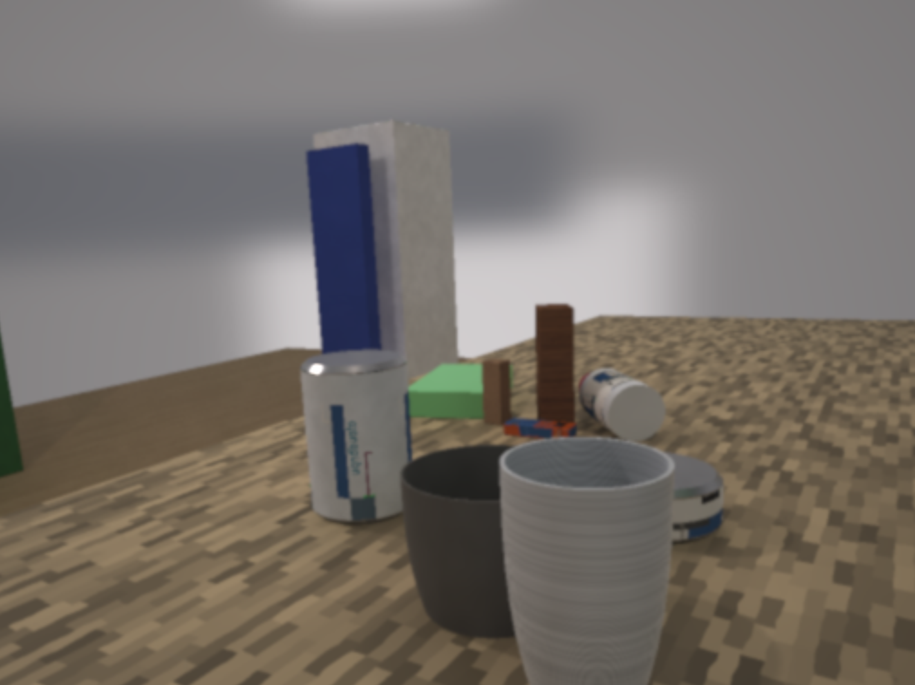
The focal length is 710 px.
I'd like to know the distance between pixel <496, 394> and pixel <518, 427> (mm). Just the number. 52
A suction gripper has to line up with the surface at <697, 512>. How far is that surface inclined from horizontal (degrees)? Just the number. 90
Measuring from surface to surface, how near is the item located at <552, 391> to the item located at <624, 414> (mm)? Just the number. 9
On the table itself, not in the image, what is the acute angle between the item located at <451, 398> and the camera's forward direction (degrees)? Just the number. 15
